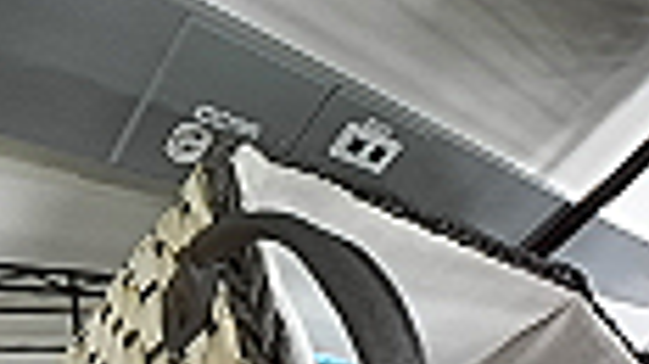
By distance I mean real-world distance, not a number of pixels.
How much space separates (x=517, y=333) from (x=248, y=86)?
0.323 m

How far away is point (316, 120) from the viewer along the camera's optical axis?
1.329 ft

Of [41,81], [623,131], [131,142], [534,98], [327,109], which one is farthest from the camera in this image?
[623,131]

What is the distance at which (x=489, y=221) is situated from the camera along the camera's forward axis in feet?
2.064

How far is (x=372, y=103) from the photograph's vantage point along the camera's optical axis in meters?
0.420

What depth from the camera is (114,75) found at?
310mm

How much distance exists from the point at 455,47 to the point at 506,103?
11.9cm

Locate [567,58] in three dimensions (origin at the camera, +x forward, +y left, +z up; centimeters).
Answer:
(56.5, -25.8, 13.2)

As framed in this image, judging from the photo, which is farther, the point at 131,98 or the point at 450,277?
the point at 450,277

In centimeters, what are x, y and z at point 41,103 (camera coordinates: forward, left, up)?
(30.0, 17.8, 5.0)

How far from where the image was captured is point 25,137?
1.012 feet

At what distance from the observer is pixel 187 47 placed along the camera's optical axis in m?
0.320

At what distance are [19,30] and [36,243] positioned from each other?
213mm

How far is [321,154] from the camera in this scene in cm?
42.9

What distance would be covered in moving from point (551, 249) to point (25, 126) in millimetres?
628

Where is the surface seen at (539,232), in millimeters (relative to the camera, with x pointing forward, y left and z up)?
(690, -281, -67)

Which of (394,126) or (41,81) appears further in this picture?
(394,126)

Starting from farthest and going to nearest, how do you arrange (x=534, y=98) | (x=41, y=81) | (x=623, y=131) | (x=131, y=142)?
(x=623, y=131)
(x=534, y=98)
(x=131, y=142)
(x=41, y=81)

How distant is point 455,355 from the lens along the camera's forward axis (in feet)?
1.501

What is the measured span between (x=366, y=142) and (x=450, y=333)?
176 millimetres

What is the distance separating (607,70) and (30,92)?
1.945 ft

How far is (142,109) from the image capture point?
33.2cm
